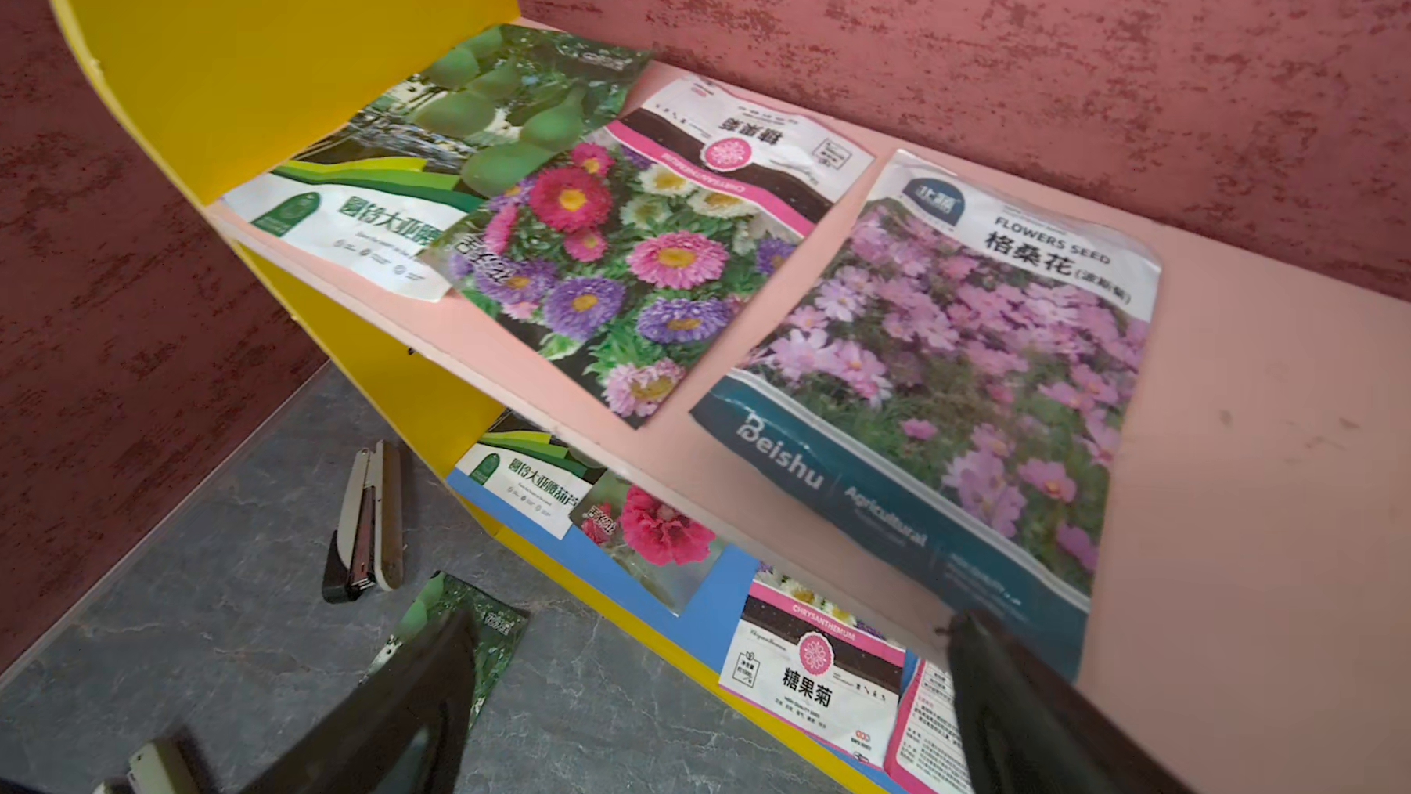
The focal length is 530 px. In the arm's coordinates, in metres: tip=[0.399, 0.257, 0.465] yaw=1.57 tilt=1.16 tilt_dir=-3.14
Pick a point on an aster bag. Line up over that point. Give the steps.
Aster bag: pixel (616, 259)
Where the gripper would land: (710, 780)
Error right in the picture: about -0.036 m
Error up in the picture: about 0.131 m
Picture right, in the arm's axes = (cos(yaw), sin(yaw)) = (cos(1.57), sin(1.57)) = (0.001, 1.000)
Picture up, in the arm's axes = (-sin(yaw), cos(yaw)) = (-1.000, 0.001)
Move = error right * picture right + error up * picture up = -0.036 * (0.001, 1.000) + 0.131 * (-1.000, 0.001) = (-0.131, -0.036) m
Goal = tip + move = (0.399, 0.257) + (-0.131, -0.036) = (0.268, 0.221) m
Distance to move = sqrt((-0.131)^2 + (-0.036)^2) = 0.136 m
Lined up before moving (within 0.02 m)? 0.136 >= 0.02, so no
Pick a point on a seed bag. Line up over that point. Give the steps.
Seed bag: pixel (929, 402)
Where the gripper would land: (710, 780)
Error right in the picture: about 0.068 m
Error up in the picture: about 0.069 m
Picture right, in the arm's axes = (cos(yaw), sin(yaw)) = (cos(1.57), sin(1.57)) = (0.001, 1.000)
Picture up, in the arm's axes = (-sin(yaw), cos(yaw)) = (-1.000, 0.001)
Move = error right * picture right + error up * picture up = 0.068 * (0.001, 1.000) + 0.069 * (-1.000, 0.001) = (-0.069, 0.068) m
Goal = tip + move = (0.399, 0.257) + (-0.069, 0.068) = (0.330, 0.325) m
Distance to move = sqrt((-0.069)^2 + 0.068^2) = 0.097 m
Lined up before moving (within 0.02 m)? 0.097 >= 0.02, so no
